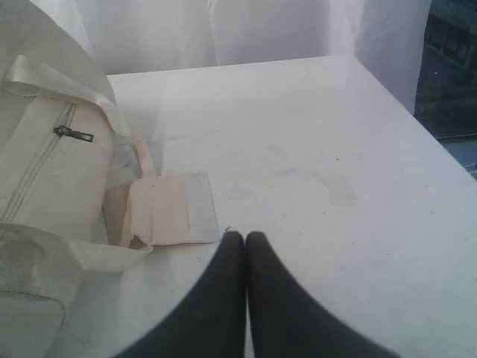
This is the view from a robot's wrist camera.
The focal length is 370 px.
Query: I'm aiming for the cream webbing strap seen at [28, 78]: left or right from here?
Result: Left.
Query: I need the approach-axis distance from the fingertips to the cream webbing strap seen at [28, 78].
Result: About 168 millimeters.
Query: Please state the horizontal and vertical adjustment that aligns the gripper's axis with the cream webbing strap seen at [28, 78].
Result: 147 millimeters to the left, then 38 millimeters up.
